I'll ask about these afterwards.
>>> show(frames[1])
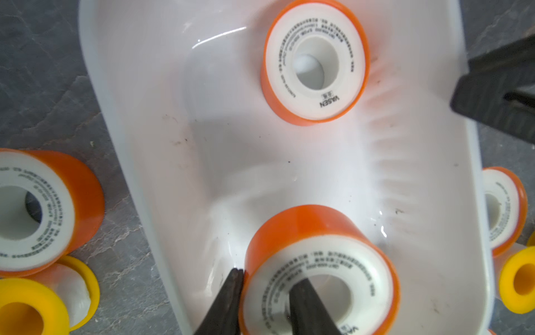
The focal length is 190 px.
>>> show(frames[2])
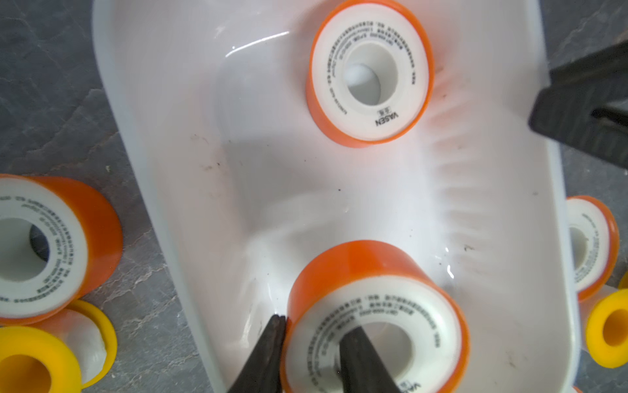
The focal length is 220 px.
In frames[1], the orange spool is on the left.
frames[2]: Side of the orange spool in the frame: left.
